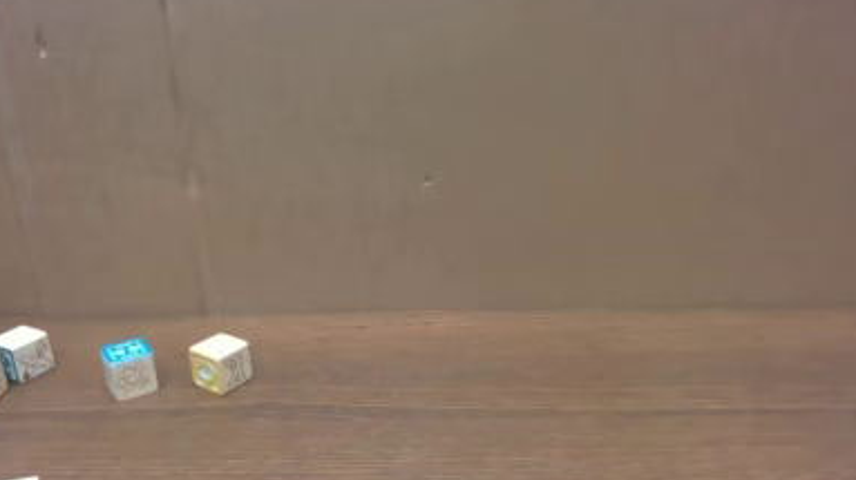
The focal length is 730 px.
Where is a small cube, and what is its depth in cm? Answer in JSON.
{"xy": [220, 365], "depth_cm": 50.2}
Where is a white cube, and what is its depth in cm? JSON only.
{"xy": [21, 347], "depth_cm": 52.3}
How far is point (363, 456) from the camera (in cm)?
43.8
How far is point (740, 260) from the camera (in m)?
0.62
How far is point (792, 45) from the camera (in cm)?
54.7
